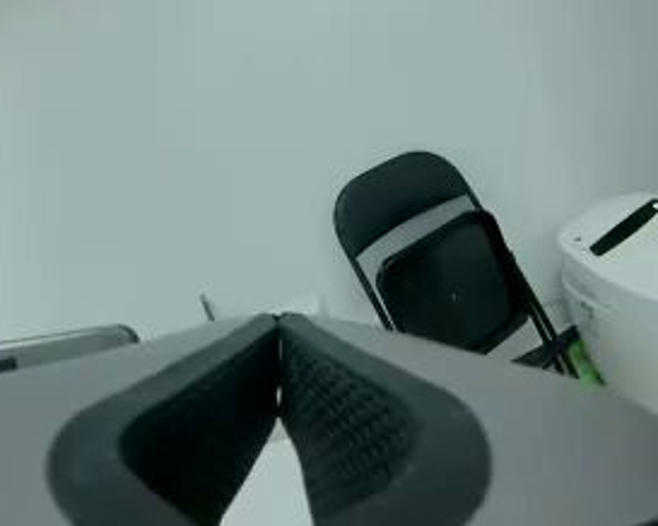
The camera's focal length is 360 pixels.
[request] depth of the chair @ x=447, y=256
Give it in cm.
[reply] ~108.4 centimeters
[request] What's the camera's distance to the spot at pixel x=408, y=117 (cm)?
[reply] ~111.1 centimeters
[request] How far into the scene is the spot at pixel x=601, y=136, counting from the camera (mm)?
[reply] ~1165 millimeters
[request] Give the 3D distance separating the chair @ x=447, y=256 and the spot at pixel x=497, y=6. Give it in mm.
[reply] ~877 millimeters
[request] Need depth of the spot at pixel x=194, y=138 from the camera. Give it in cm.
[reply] ~108.9 centimeters
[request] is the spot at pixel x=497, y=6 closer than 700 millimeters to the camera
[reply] no
